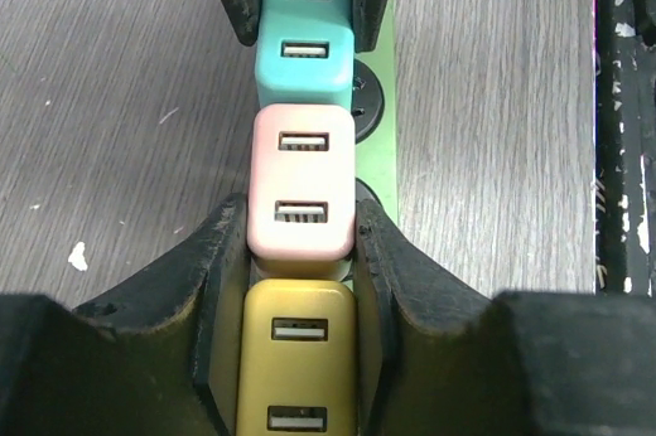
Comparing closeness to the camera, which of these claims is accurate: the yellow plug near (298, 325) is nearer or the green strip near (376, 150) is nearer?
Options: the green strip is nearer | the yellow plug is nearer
the yellow plug is nearer
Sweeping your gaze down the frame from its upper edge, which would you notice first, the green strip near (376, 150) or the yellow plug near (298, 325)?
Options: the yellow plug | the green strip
the green strip
